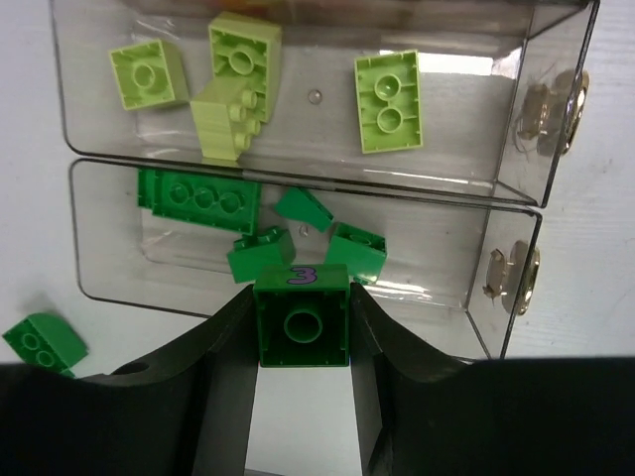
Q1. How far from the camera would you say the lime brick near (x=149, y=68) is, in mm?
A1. 214 millimetres

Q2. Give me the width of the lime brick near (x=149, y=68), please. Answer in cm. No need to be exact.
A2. 4 centimetres

